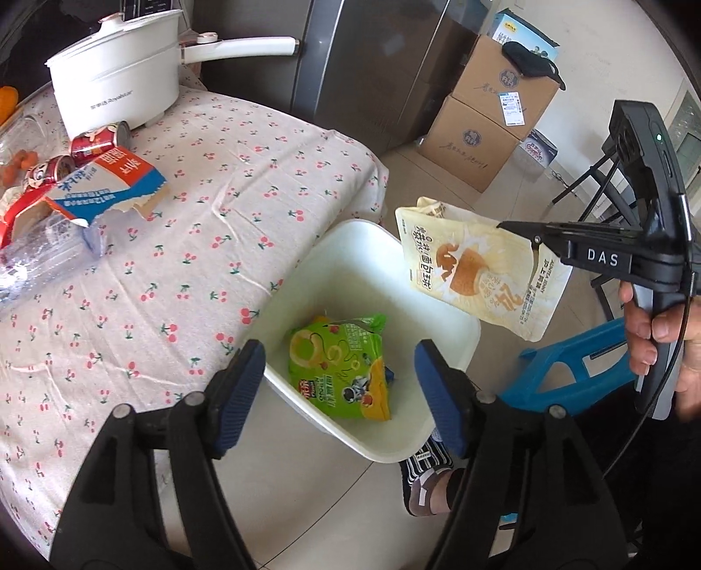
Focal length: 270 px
Which of these is closer to the viewer: the surface at (234, 64) or the surface at (166, 337)?
1: the surface at (166, 337)
2: the surface at (234, 64)
Answer:
1: the surface at (166, 337)
Find the difference in distance from the camera, the surface at (369, 109) versus the surface at (403, 383).
1: 49.6 cm
2: 20.7 cm
3: 32.0 cm
4: 76.9 cm
Answer:
2: 20.7 cm
Depth to the surface at (137, 120), please.
1: 25.3 cm
2: 50.5 cm
Answer:
1: 25.3 cm
Judge whether the surface at (407, 347) lies more than 90 cm away from the camera.
1: Yes
2: No
Answer:
2: No
Need depth of the surface at (509, 315) from the camera.
1: 18.7 cm
2: 10.4 cm
Answer:
1: 18.7 cm
I'm wondering how far the surface at (509, 315) is from the surface at (403, 383).
1: 13.1 cm
2: 23.5 cm
Answer:
2: 23.5 cm
